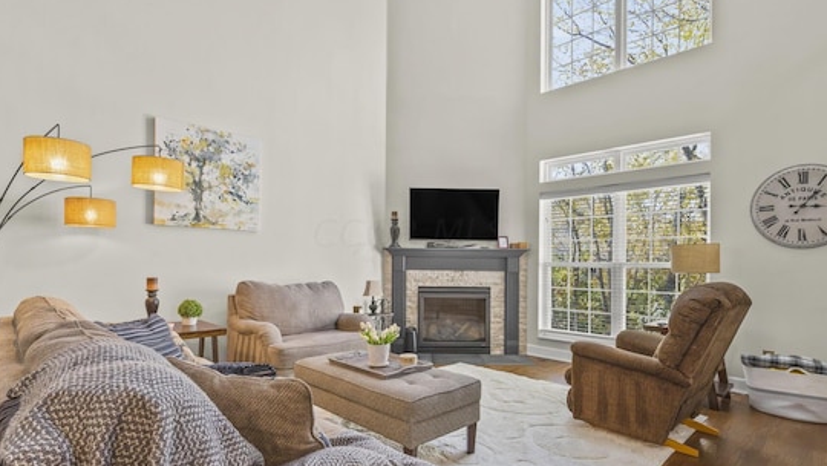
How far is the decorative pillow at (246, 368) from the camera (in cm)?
252.3
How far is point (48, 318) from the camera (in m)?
1.84
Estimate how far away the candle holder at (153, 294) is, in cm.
357.5
